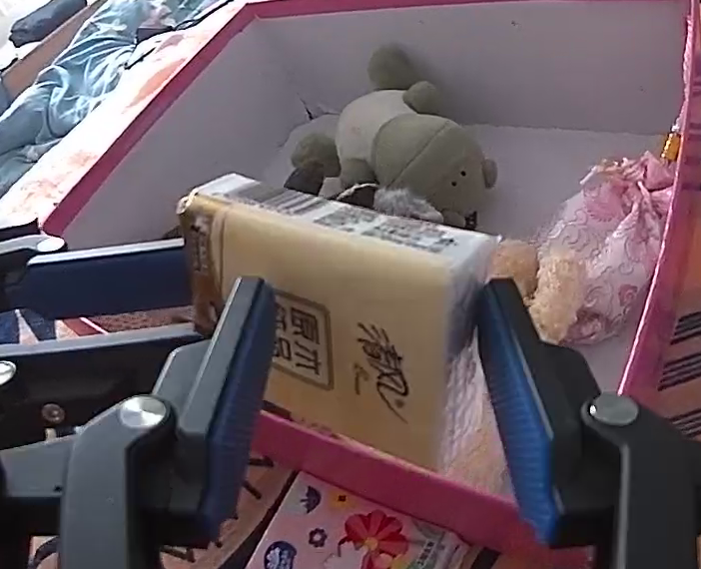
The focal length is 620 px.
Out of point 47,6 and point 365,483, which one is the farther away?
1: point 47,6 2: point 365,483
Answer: 1
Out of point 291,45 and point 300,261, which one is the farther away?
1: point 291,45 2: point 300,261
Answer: 1
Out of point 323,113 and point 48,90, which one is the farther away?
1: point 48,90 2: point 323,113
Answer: 1
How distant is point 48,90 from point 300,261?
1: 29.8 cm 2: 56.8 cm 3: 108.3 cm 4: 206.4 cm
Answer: 3
